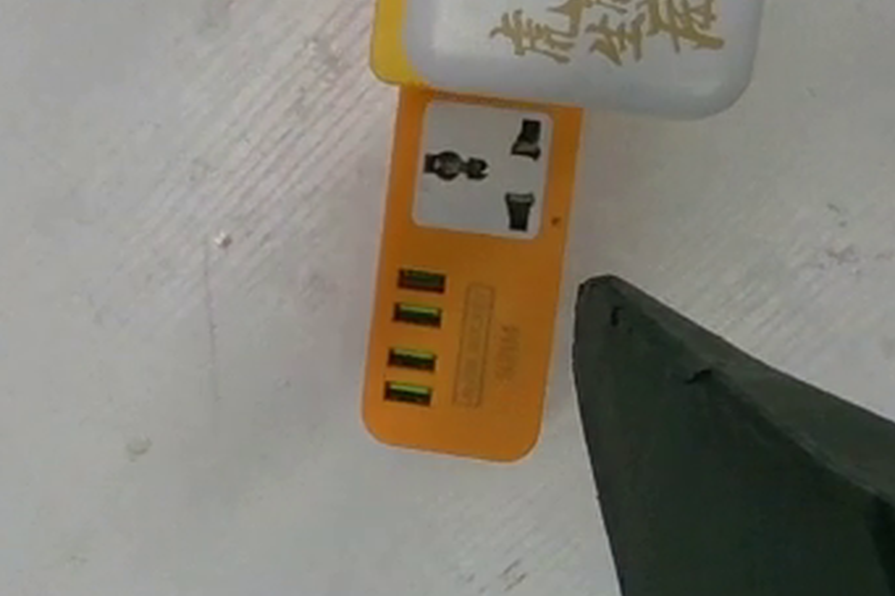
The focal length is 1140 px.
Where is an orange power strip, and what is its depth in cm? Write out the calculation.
Location: (484, 164)
Opposite edges: (394, 135), (578, 141)
Apparent span = sqrt((578 - 394)^2 + (141 - 135)^2) = 184 px
Physical span: about 4.8 cm
Distance = focal length * physical span / apparent span = 1140 * 4.8 / 184 = 29.7 cm
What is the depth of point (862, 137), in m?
0.315
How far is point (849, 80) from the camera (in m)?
0.315
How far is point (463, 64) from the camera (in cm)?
18.5
